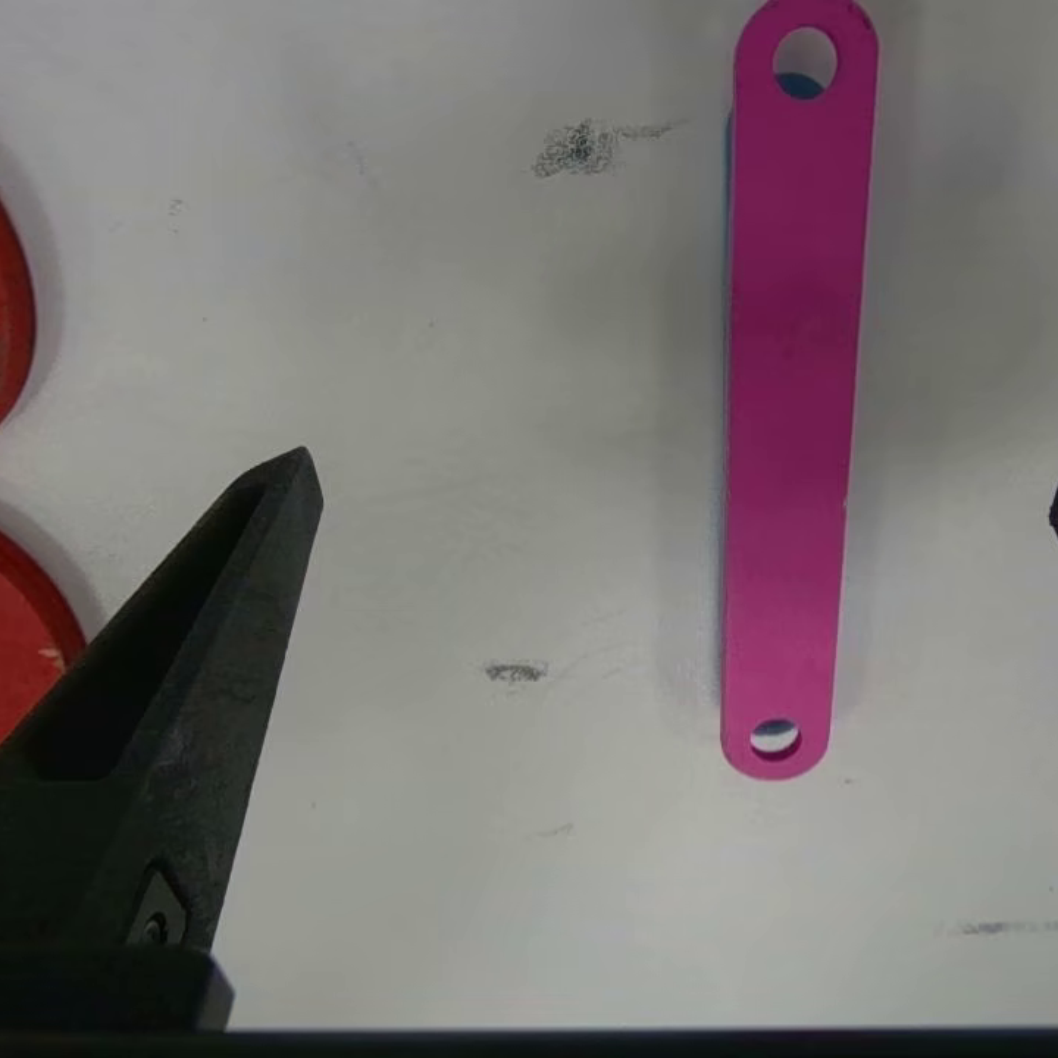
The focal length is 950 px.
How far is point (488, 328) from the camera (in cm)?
15.8
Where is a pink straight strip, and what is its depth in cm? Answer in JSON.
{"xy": [798, 137], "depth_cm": 13.5}
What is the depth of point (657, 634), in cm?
18.0
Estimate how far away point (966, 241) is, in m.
0.151
